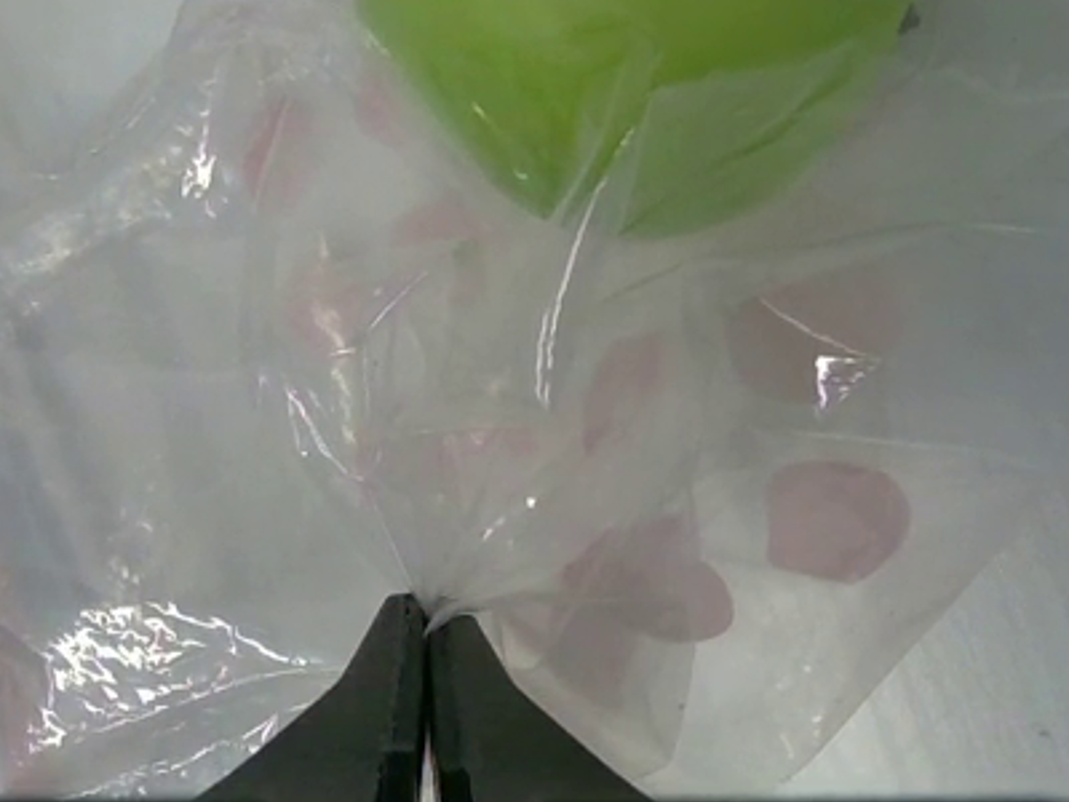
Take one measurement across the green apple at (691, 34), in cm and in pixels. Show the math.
Physical size ~ 8.7 cm
Opposite edges: (375, 34), (896, 34)
Apparent size = 896 - 375 = 521 px
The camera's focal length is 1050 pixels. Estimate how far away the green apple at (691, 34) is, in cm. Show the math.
Depth = focal length * physical size / apparent size = 1050 * 8.7 / 521 = 17.5 cm
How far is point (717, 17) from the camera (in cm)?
16.7
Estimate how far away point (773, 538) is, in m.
0.205
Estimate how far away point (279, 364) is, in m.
0.266
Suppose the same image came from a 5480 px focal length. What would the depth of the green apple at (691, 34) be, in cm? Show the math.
Depth = focal length * physical size / apparent size = 5480 * 8.7 / 521 = 91.5 cm
